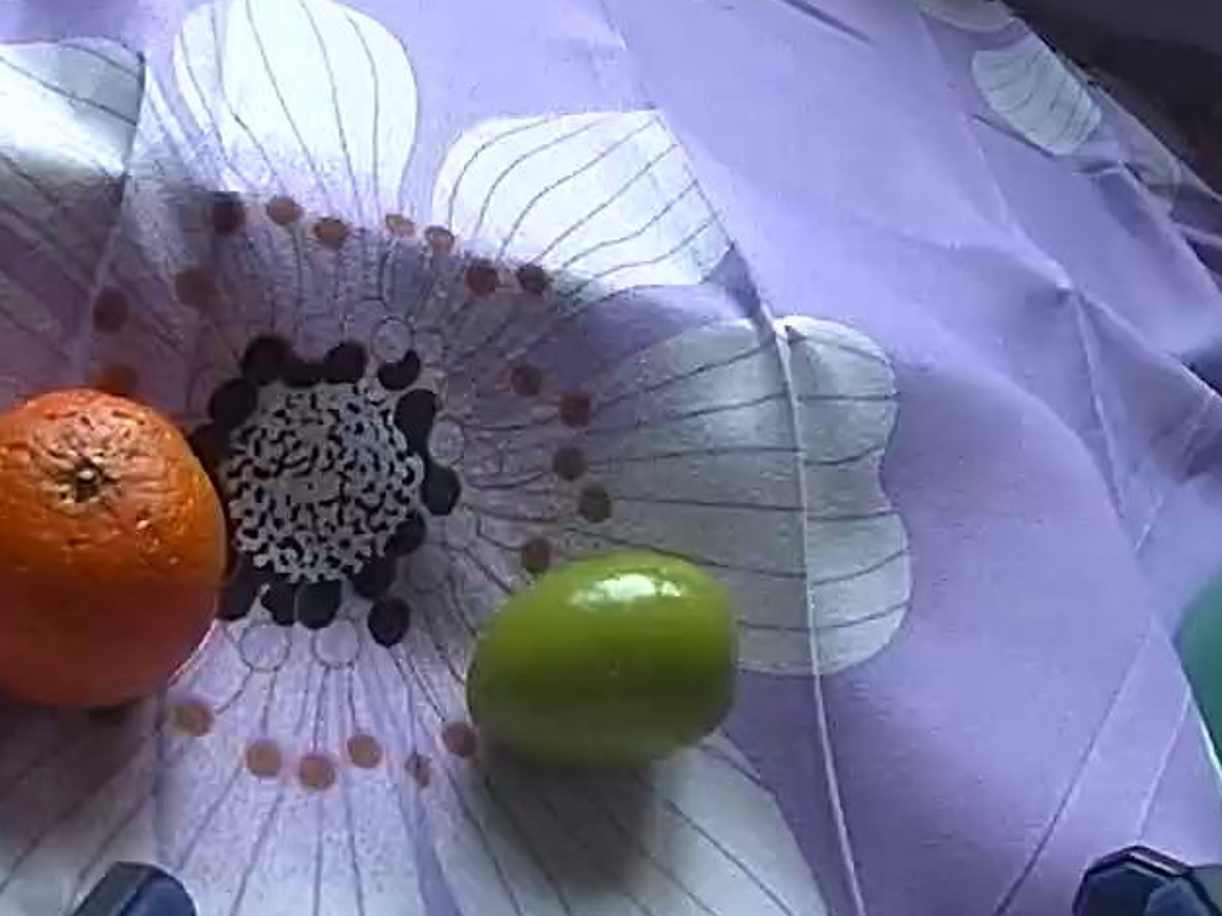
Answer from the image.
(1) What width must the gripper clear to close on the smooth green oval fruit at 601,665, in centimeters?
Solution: Approx. 4.0 cm.
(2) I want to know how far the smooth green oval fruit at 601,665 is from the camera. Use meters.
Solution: Approx. 0.173 m.
